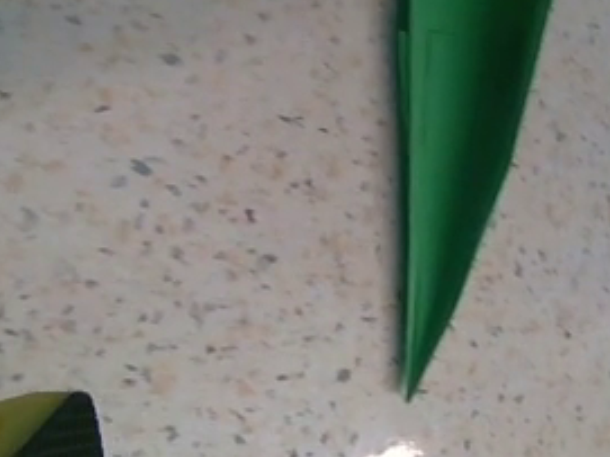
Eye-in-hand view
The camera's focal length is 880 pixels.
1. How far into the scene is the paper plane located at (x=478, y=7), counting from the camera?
Its depth is about 24.2 cm.
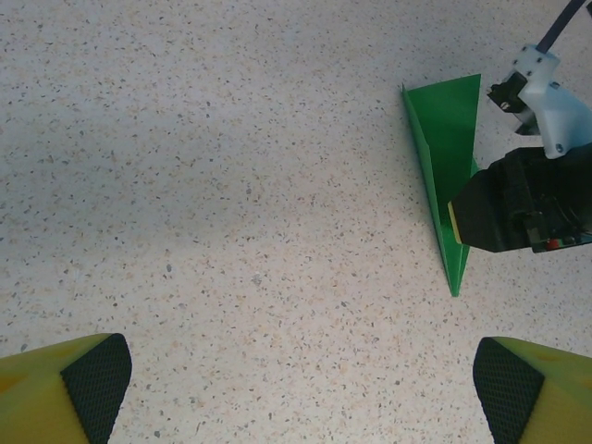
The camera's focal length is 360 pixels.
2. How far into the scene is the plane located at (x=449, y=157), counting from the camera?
Its depth is about 35.0 cm.
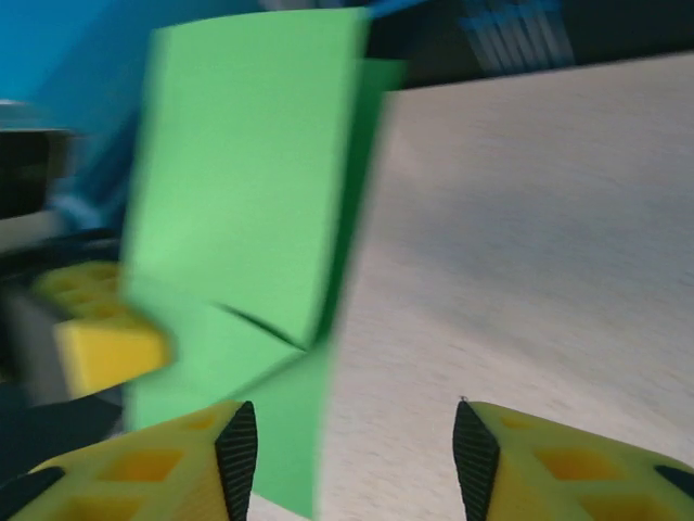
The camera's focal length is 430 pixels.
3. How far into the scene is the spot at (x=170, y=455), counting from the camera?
Its depth is about 7.0 cm.
